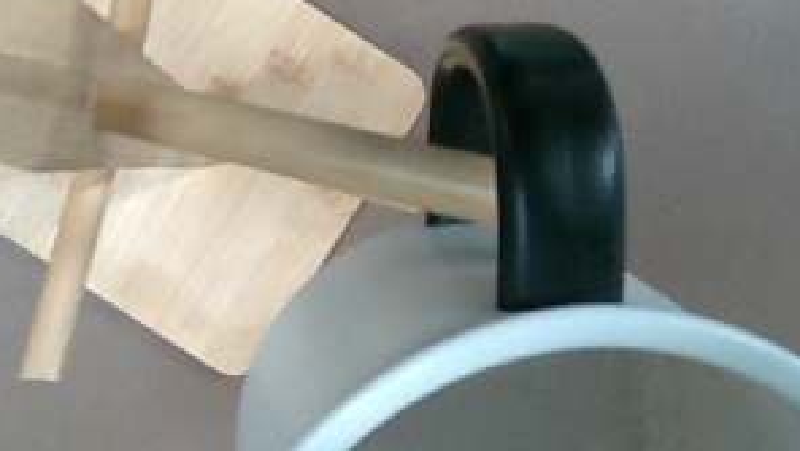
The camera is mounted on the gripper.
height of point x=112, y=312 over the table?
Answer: Relative to the table, the height of point x=112, y=312 is 0.000m.
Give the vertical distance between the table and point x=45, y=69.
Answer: Point x=45, y=69 is 0.340m above the table.
